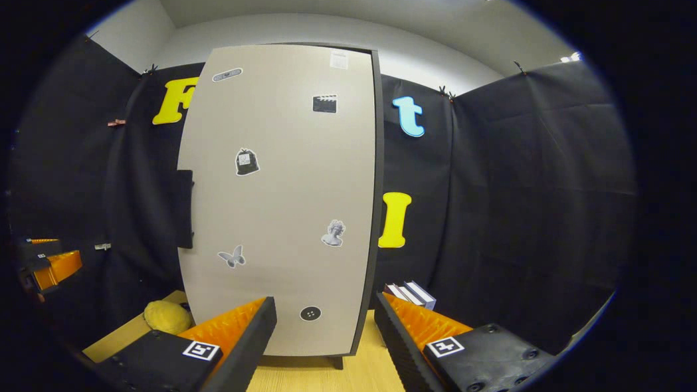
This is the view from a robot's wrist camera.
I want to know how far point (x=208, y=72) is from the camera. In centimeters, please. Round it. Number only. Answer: 27
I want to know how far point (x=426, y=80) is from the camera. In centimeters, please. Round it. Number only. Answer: 125
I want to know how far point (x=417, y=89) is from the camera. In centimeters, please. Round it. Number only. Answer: 118
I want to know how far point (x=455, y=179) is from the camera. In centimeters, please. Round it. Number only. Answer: 112
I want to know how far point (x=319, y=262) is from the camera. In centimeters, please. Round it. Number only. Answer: 34
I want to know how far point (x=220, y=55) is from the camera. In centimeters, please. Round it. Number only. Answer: 28
